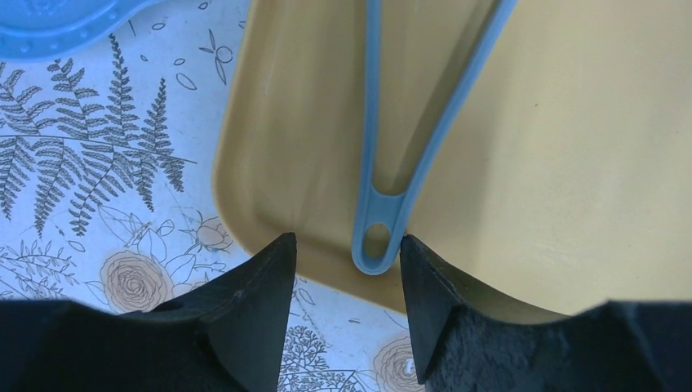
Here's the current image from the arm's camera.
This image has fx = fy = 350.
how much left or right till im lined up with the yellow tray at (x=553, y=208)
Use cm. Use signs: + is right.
8.3

